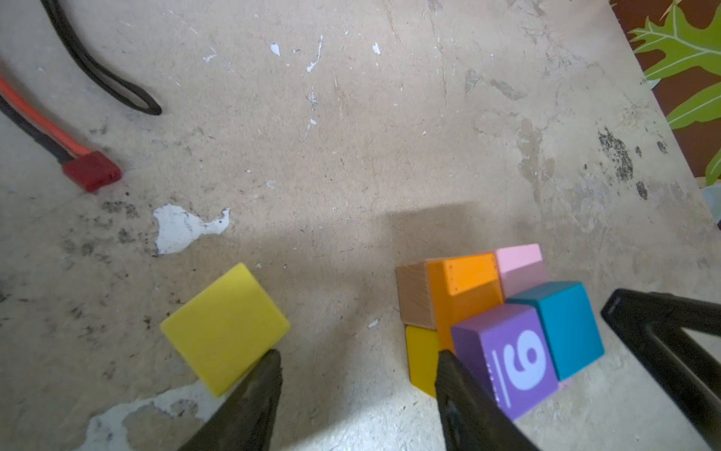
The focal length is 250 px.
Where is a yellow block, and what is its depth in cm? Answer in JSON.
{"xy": [226, 327], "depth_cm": 8.6}
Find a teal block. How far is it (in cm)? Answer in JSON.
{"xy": [559, 299], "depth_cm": 10.1}
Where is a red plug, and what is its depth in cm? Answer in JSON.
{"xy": [91, 170], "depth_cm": 10.1}
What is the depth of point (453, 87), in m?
0.201
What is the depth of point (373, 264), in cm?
14.2
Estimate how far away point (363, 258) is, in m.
0.141
